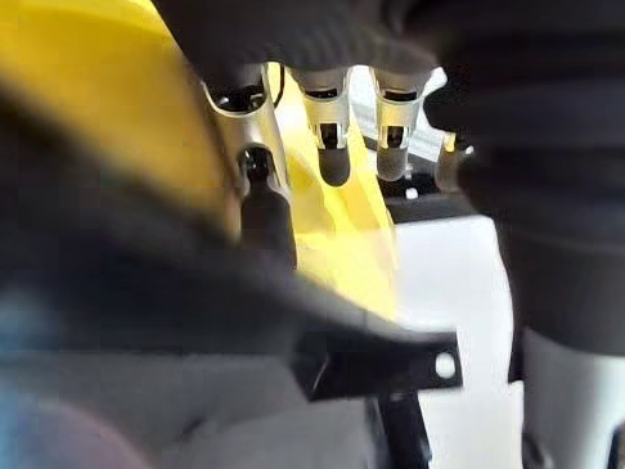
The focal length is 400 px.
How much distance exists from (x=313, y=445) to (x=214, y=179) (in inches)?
3.54

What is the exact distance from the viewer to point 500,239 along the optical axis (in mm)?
66

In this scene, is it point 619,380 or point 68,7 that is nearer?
point 619,380

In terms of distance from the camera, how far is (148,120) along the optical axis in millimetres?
116

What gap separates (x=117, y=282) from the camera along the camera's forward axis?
75mm

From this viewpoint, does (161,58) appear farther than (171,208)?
Yes

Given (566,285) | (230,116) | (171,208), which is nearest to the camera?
(566,285)

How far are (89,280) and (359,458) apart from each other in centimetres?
12.6

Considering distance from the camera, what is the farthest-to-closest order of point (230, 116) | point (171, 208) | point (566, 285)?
point (230, 116), point (171, 208), point (566, 285)

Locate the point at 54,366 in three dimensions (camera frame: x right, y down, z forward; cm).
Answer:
(-4.2, 2.2, 7.0)

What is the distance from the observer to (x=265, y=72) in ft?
0.388

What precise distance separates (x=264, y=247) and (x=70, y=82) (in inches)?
2.19

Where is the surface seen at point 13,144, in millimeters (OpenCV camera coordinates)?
(-44, -13, 67)

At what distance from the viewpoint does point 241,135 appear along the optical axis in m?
0.126

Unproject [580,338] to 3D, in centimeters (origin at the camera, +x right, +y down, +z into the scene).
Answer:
(4.4, 1.7, 6.1)

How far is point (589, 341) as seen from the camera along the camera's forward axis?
60 mm

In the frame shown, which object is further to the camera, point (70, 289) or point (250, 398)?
point (250, 398)

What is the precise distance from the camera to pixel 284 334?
0.103m

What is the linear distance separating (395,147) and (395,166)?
11 millimetres

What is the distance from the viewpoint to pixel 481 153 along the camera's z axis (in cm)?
6.3

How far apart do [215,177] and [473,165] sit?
0.088 metres

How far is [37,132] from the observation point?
8.1 cm

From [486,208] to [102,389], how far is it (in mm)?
74
